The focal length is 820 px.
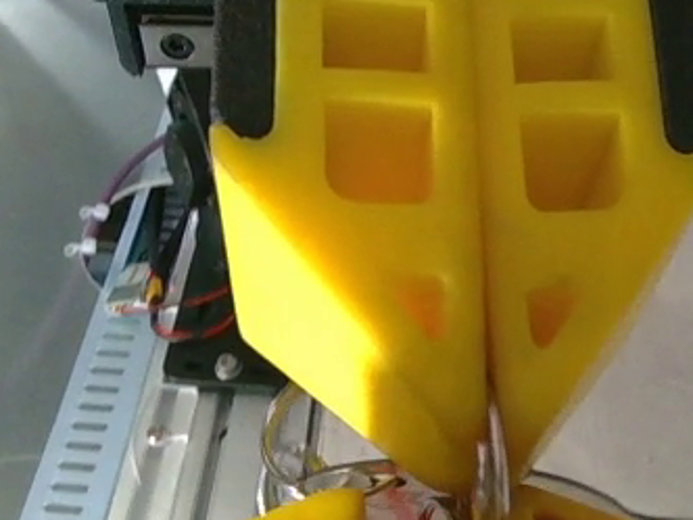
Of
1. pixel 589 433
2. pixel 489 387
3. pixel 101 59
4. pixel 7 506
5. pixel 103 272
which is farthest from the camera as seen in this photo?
pixel 101 59

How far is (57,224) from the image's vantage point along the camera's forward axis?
51.9 centimetres

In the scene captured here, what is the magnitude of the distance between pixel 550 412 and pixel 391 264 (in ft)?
0.063

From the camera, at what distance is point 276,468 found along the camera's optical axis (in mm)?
416

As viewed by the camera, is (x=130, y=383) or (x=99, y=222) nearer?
(x=130, y=383)

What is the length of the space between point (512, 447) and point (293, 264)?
0.084ft

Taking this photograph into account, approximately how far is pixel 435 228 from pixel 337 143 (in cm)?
1.3

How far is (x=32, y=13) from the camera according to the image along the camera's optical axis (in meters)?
0.651

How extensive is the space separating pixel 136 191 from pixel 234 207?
0.477 metres

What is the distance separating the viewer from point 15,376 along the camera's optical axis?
0.453 meters

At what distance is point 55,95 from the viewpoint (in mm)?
594

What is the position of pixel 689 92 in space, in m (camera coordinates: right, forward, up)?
(0.035, 0.079, 0.017)

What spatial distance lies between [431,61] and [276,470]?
36.0cm

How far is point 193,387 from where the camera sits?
0.448 meters

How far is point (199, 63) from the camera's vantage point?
0.143 meters

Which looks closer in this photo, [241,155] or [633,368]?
[241,155]

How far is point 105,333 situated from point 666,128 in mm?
429

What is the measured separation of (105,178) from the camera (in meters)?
0.545

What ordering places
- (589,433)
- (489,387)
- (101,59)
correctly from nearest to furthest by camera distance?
(489,387)
(589,433)
(101,59)

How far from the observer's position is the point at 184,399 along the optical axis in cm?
44.5

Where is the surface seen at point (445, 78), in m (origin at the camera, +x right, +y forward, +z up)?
(0.010, 0.078, 0.018)

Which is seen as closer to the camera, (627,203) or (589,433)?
(627,203)

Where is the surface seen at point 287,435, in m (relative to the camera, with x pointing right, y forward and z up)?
(-0.030, 0.434, -0.091)
